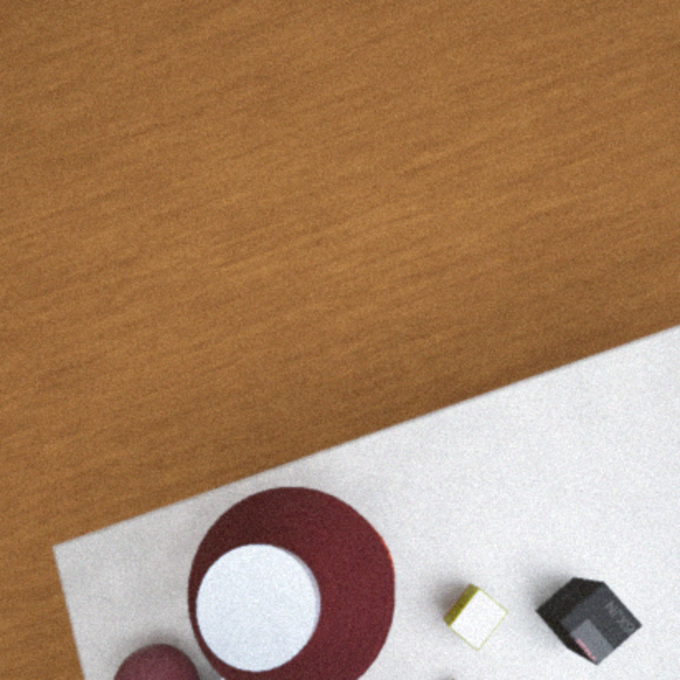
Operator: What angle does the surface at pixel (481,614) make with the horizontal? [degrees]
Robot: ~0 deg
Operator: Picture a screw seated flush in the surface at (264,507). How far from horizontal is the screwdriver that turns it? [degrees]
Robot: ~26 deg
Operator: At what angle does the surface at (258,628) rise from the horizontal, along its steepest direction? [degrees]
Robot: ~0 deg
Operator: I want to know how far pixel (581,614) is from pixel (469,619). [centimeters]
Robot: ~4.8 cm
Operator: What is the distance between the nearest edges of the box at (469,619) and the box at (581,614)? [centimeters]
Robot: ~2.0 cm
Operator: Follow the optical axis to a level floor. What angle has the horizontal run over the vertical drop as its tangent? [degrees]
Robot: ~15 deg
